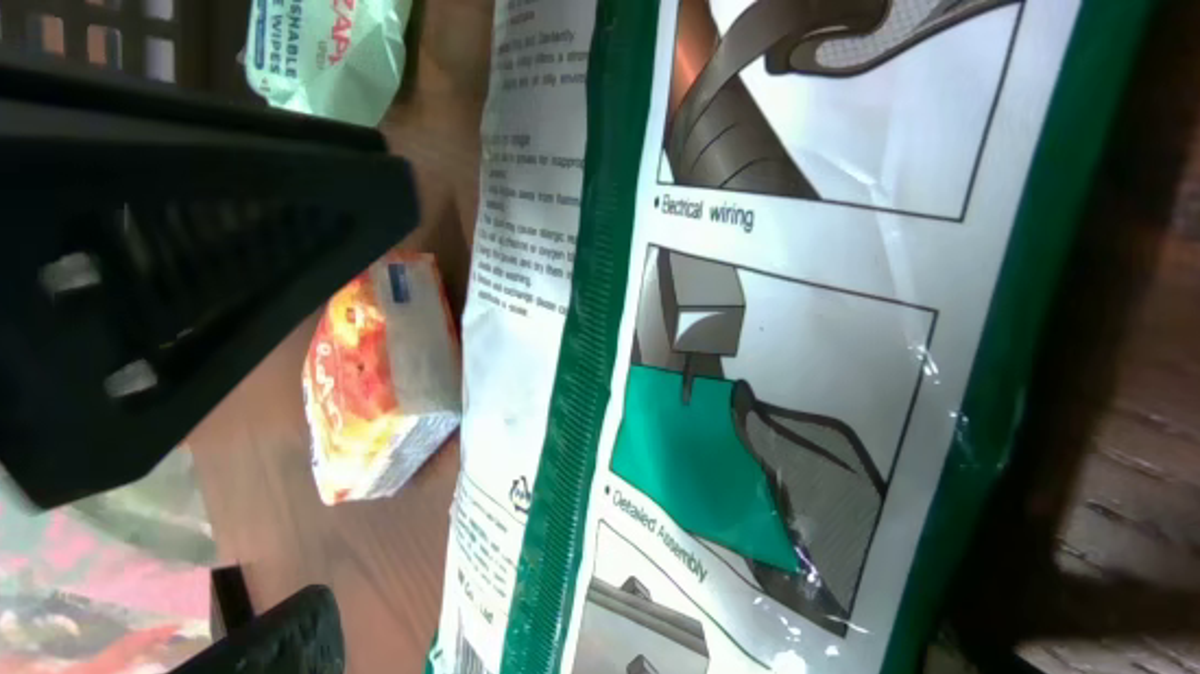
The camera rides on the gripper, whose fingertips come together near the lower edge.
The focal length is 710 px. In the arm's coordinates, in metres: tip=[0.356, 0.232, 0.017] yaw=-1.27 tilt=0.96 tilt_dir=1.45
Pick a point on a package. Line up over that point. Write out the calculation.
Package: pixel (795, 251)
Where the gripper would land: (715, 612)
Gap right in the image ~ 0.013 m
Gap up in the image ~ 0.053 m
Image right, in the arm's axes = (cos(yaw), sin(yaw)) = (cos(-1.27), sin(-1.27)) = (0.296, -0.955)
Image up, in the arm's axes = (-sin(yaw), cos(yaw)) = (0.955, 0.296)
Move = gap right * image right + gap up * image up = 0.013 * (0.296, -0.955) + 0.053 * (0.955, 0.296) = (0.054, 0.003) m
Target = tip + move = (0.356, 0.232) + (0.054, 0.003) = (0.410, 0.235) m
Distance to move = sqrt(0.054**2 + 0.003**2) = 0.054 m
Lined up already (within 0.02 m)? 0.054 >= 0.02, so no
